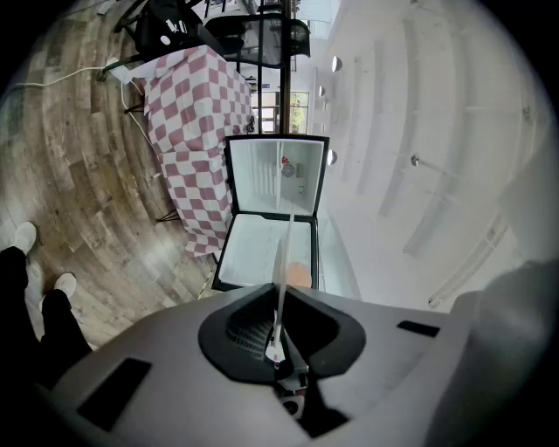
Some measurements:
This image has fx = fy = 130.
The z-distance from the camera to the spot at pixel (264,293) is 0.089 m.
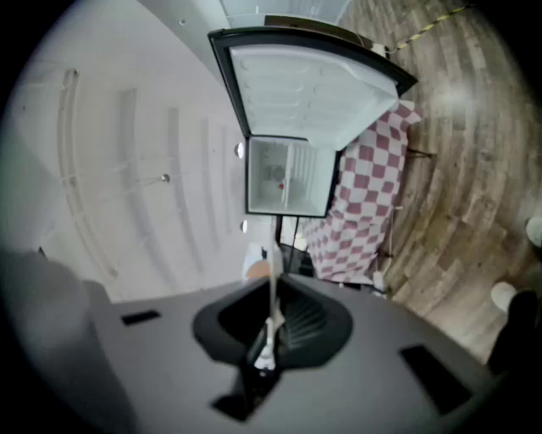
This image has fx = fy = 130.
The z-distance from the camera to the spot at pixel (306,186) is 0.835 m.
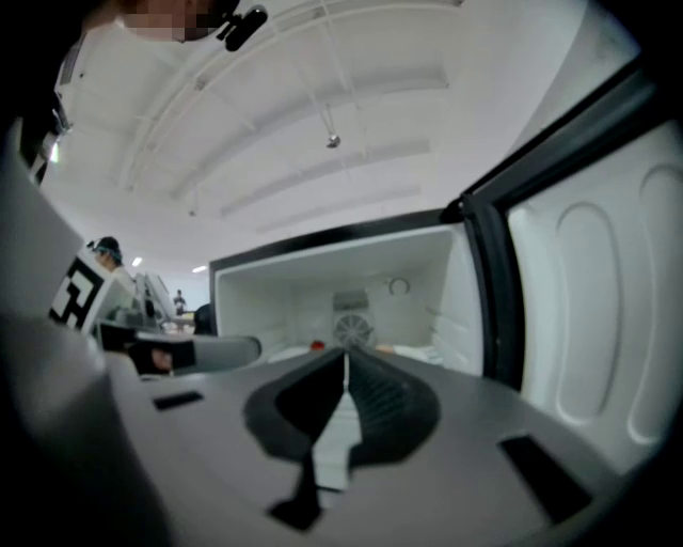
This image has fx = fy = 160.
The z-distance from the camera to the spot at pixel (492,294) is 0.108 m.
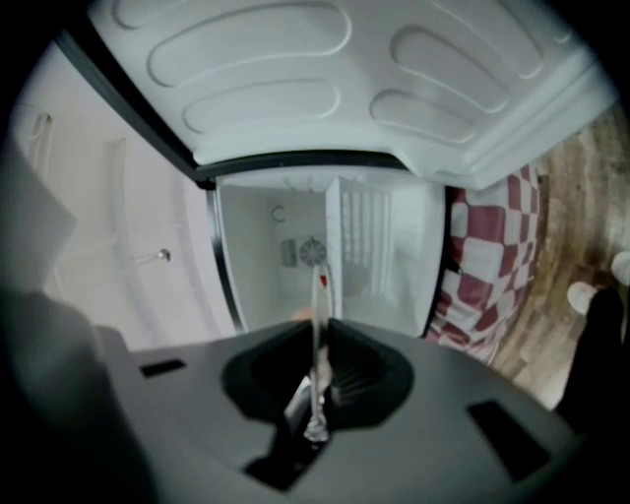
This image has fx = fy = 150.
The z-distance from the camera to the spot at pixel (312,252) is 0.443 m.
